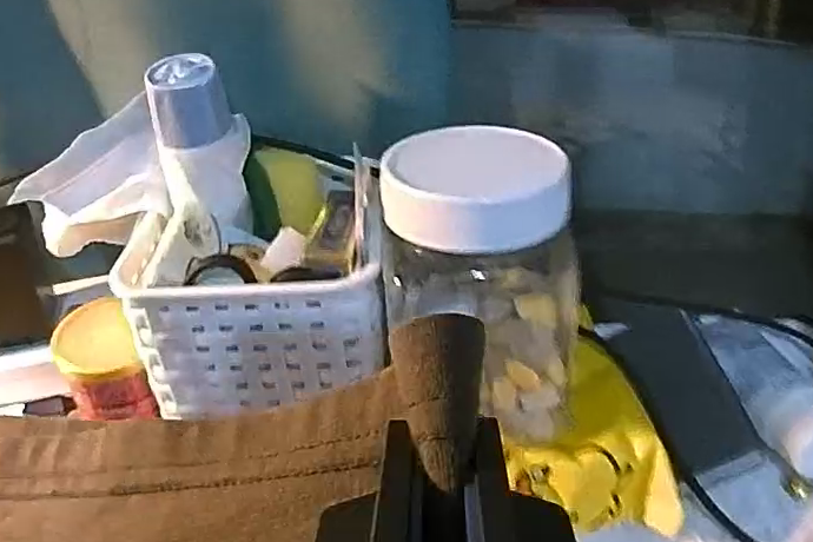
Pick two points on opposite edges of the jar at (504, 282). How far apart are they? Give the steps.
Physical size: about 6.8 cm
Edge pixels: (385, 290), (578, 278)
Size in pixels = sqrt((578 - 385)^2 + (290 - 278)^2) = 193 px
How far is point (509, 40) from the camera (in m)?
0.392
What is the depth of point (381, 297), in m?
0.251
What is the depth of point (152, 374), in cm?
26.4
